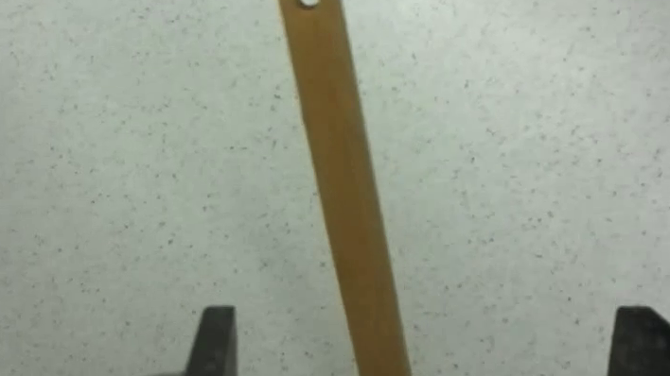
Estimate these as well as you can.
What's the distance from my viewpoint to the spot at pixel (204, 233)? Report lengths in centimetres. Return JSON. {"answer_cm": 32.3}
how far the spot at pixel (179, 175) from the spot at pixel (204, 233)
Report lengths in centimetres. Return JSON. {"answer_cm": 3.1}
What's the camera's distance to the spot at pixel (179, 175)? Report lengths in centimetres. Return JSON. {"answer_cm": 32.8}
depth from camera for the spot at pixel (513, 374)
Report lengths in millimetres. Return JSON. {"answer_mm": 292}
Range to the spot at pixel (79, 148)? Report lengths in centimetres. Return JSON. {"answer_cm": 33.9}
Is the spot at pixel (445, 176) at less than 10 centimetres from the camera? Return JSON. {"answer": false}
